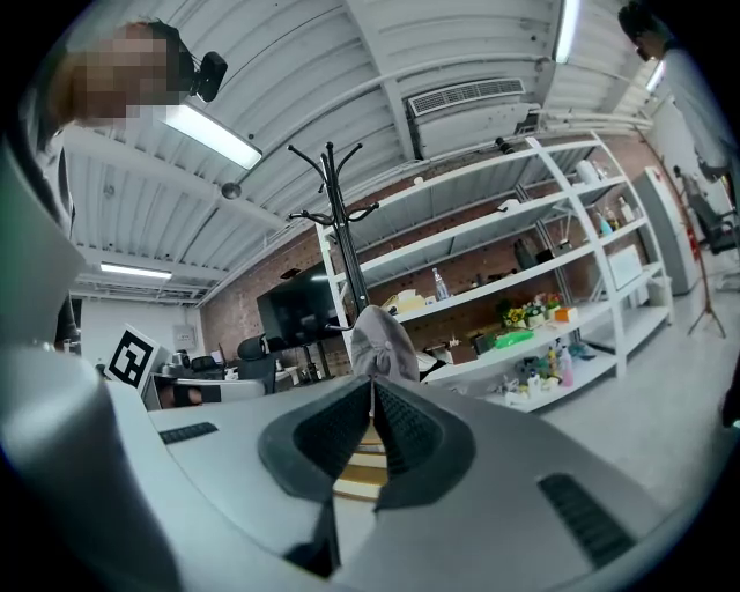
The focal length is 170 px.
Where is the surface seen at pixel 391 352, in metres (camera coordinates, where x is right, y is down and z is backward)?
(0.036, 0.109, -0.306)

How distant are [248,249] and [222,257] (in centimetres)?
58.4

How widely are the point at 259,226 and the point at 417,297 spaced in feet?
8.687

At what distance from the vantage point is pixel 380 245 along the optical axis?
1.883 metres

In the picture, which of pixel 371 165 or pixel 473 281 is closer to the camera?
pixel 473 281

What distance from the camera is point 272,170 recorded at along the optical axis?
1.579 m

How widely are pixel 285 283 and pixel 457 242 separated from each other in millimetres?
1736

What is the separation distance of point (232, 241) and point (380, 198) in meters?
2.527

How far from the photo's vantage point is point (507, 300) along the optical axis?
1.221m

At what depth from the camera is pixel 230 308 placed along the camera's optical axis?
2.992 meters

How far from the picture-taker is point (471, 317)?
150.6 cm

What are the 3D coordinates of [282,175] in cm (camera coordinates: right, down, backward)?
(-104.6, -137.5, -169.6)

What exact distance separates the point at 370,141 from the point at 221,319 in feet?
14.146

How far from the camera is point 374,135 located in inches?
60.00

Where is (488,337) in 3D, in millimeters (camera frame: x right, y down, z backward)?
(777, 300, -1018)

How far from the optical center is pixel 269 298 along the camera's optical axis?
6.224 ft

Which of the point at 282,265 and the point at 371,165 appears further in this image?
the point at 282,265

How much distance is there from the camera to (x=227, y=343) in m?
2.982

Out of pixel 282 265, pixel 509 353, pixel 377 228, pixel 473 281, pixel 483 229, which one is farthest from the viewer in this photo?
pixel 282 265

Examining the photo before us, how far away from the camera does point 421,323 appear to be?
1.670m

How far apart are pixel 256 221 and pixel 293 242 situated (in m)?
0.608

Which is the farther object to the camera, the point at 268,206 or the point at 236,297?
the point at 236,297

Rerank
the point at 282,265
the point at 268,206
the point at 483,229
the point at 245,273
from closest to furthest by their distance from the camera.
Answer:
the point at 483,229 < the point at 268,206 < the point at 282,265 < the point at 245,273
